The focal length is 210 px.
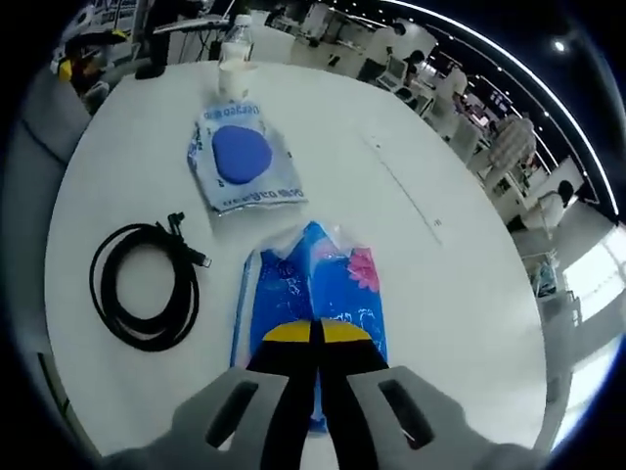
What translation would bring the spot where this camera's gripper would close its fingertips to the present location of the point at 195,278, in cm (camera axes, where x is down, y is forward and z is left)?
(-1.5, 2.3, 11.5)

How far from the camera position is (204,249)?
17.1 centimetres

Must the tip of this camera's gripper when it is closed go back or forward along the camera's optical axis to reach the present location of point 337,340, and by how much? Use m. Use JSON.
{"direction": "back", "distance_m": 0.045}

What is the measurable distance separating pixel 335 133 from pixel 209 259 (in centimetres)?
32.2

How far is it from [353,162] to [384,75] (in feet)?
9.78

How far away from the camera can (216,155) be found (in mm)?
222

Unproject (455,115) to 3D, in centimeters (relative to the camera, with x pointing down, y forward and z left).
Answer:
(-129.6, 165.9, -154.2)

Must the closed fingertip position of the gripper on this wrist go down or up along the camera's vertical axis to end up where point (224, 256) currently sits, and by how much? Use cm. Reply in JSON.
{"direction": "up", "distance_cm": 3.3}

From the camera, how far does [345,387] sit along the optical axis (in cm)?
5.5

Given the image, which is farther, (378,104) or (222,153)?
(378,104)

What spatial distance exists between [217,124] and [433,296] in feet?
1.29

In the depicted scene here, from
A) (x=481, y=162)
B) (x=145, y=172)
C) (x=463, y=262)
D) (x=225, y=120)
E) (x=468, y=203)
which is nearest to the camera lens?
(x=145, y=172)

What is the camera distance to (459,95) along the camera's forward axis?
5.506ft

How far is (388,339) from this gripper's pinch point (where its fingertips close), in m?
0.11

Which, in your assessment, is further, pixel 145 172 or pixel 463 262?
pixel 463 262

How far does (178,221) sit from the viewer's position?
15.7cm

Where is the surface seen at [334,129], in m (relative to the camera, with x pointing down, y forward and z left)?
(-0.198, 0.370, -0.033)

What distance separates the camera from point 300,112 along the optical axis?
368 mm

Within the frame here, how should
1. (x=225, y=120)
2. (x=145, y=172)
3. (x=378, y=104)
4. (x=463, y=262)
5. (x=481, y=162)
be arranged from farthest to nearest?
1. (x=481, y=162)
2. (x=378, y=104)
3. (x=463, y=262)
4. (x=225, y=120)
5. (x=145, y=172)

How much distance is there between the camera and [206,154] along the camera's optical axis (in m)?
0.22

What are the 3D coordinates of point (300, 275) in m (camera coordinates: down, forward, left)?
(0.027, 0.123, 0.010)

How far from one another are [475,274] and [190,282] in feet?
1.48

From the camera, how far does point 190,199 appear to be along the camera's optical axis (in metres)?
0.19

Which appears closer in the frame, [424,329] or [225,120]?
[424,329]

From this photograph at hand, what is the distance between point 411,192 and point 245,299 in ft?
1.08

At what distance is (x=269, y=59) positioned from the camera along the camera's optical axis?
4.464 feet

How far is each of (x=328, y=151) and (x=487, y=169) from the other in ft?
8.29
